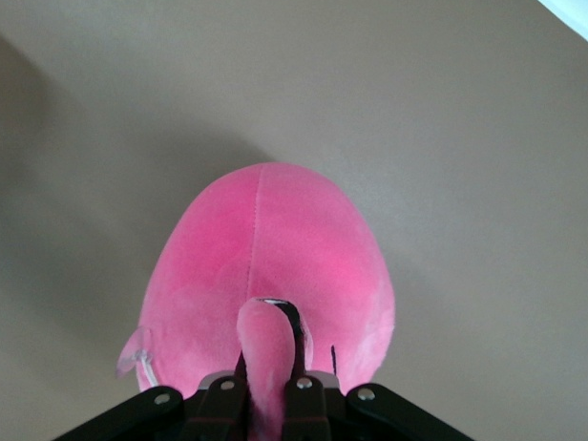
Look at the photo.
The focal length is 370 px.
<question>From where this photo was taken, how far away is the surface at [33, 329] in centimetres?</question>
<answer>44.5 cm</answer>
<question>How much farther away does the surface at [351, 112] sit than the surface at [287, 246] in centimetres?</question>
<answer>21.7 cm</answer>
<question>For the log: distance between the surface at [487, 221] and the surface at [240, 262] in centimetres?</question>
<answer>33.9 cm</answer>
